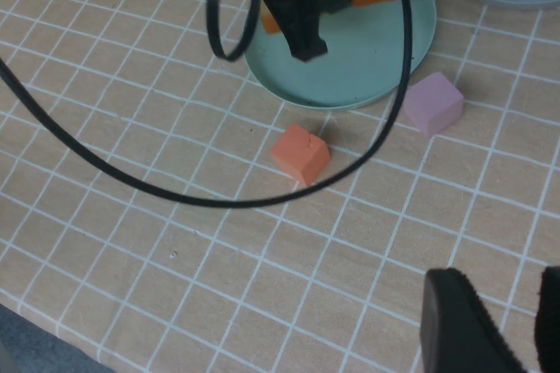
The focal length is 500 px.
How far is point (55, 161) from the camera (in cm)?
52.9
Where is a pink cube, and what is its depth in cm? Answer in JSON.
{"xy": [434, 100], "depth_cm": 41.6}
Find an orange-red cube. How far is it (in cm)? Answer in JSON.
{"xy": [299, 150], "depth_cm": 42.8}
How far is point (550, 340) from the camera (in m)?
0.106
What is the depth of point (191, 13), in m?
0.571
